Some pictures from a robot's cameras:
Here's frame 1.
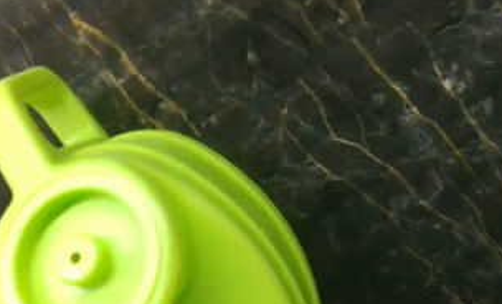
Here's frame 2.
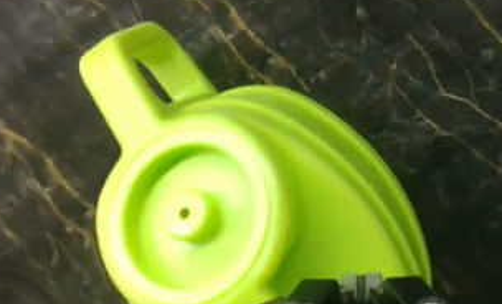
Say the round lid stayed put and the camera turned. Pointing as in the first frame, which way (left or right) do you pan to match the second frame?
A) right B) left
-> B
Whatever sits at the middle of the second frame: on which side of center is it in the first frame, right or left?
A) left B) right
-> A
